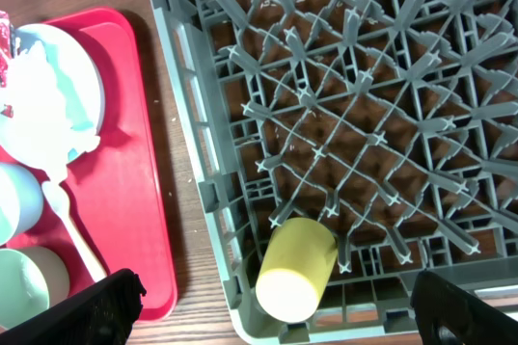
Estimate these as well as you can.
Input: Estimate how far from the lens the yellow cup is. Roughly is fine. Tell me briefly.
Output: It's roughly 29 cm from the lens.
Input: From the camera, how far is the spoon? Roughly is fine. Tell me briefly.
Output: Maybe 43 cm.
Input: Lateral shift needed to align the end effector with the spoon? Roughly is fine. Tell me briefly.
Output: About 30 cm to the left.
Input: Operator check: the yellow cup left or right of TCP? Tell me briefly.
Output: Right for the yellow cup.
